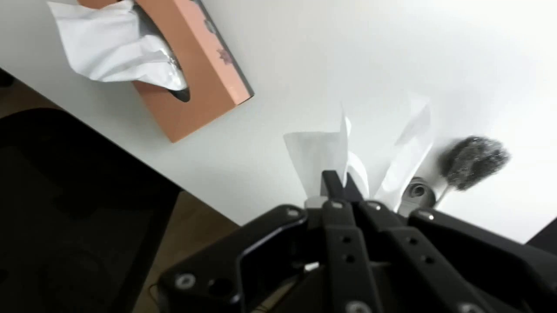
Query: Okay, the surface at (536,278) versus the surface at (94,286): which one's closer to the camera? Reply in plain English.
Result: The surface at (536,278) is nearer.
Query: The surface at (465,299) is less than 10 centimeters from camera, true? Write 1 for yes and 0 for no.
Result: 1
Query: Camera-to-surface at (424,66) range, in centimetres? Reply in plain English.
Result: Its depth is about 50 centimeters.
